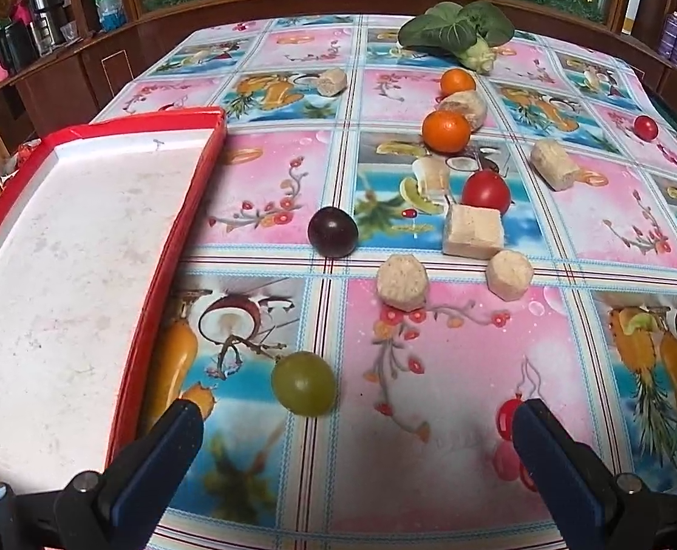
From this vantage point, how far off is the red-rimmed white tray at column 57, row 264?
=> 20.2 centimeters.
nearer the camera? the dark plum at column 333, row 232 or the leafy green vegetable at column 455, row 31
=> The dark plum.
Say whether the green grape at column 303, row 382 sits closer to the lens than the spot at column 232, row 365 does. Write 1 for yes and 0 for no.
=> 1
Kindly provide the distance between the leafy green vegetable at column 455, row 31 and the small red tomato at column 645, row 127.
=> 24.9 centimeters.
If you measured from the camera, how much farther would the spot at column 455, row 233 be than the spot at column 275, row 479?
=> 4.7 centimeters.
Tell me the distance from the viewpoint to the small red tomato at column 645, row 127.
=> 29.4 centimeters.
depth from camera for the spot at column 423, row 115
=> 29.9 centimeters.
